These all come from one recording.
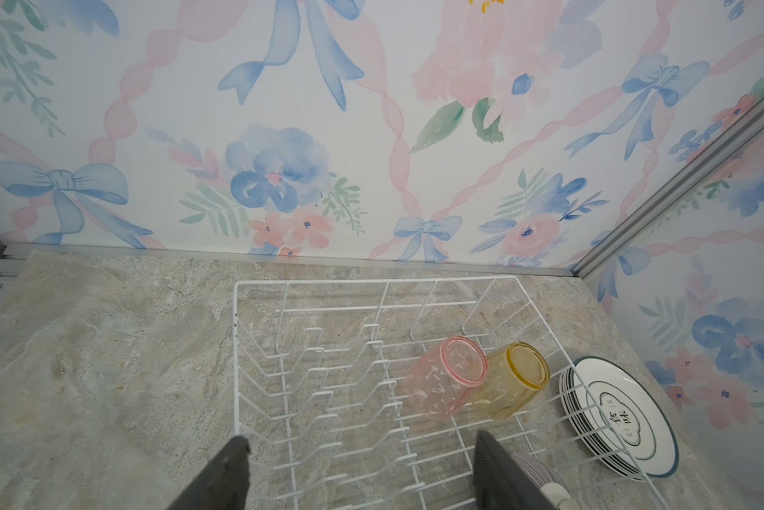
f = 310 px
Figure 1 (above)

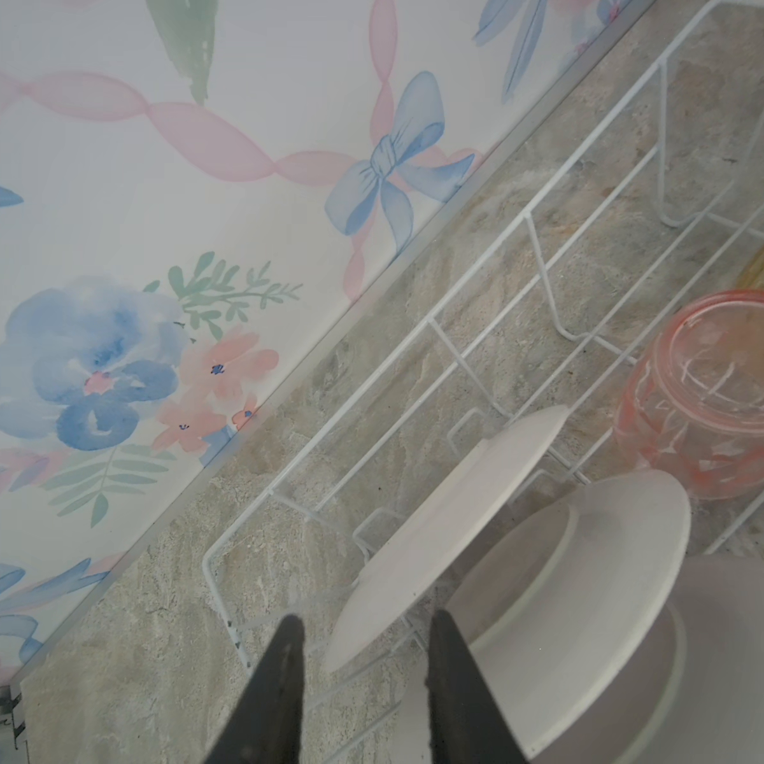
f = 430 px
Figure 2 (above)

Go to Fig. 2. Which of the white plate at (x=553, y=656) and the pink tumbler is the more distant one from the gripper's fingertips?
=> the pink tumbler
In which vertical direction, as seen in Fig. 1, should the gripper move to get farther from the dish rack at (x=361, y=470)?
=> up
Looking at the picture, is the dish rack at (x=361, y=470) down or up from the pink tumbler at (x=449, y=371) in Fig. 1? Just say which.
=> down
